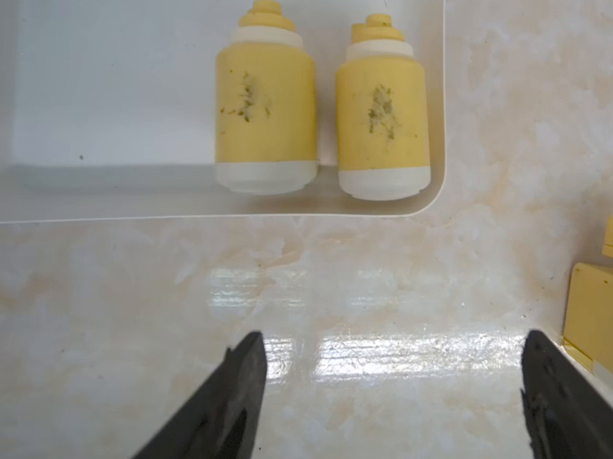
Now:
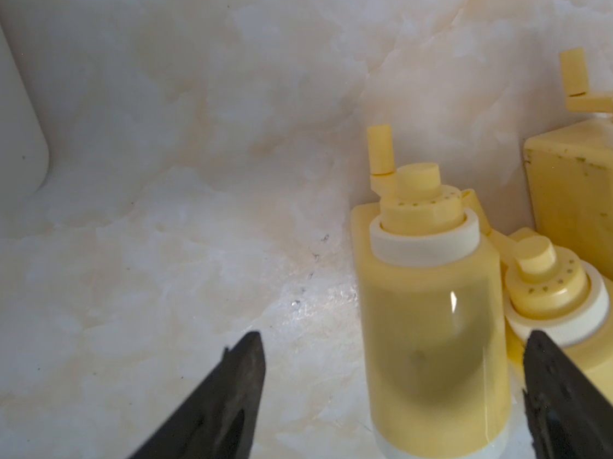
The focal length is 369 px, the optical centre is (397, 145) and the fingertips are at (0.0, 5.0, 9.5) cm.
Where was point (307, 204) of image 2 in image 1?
[546, 252]
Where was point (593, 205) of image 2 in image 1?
out of view
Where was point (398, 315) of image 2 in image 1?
out of view
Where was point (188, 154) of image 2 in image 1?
[489, 199]
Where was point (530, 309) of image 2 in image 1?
out of view
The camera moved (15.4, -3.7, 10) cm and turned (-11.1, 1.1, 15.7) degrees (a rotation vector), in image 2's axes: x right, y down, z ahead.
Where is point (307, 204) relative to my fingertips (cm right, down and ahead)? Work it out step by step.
In image 1: (546, 252)
Lens distortion: small
Corrected for the turn = (546, 252) rotated by (11.1, -1.1, -15.7) degrees = (547, 137)
Parallax in x = 547 − 307 = 240 px
Pixels from centre = 547 − 397 = 150 px
Depth = (focal length × move right − pixels from centre × move ahead) / parallax = (369 × 15.4 − 150 × 10) / 240 = (5682.6 − 1500) / 240 = 4182.6 / 240 = 17.4 cm
Right of the camera ≈ -4.3 cm
Down from the camera ≈ 2.6 cm
From the fingertips = (right, down, depth) − fingertips = (-4.3, 2.6, 17.4) − (0.0, 5.0, 9.5) = (-4.3, -2.4, 7.9) cm
Between the fingers? no
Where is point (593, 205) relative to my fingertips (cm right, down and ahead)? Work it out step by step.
In image 1: out of view, so can't triangulate
Depth by eye ≈ 13.8 cm
Right of the camera = (x − centre x) × depth / focal length = (593 − 397) × 13.8 / 369 = 7.3 cm
Down from the camera = (y − centre y) × depth / focal length = (205 − 145) × 13.8 / 369 = 2.2 cm
From the fingertips = (right, down, depth) − fingertips = (7.3, 2.2, 13.8) − (0.0, 5.0, 9.5) = (7.3, -2.8, 4.3) cm
Between the fingers? no
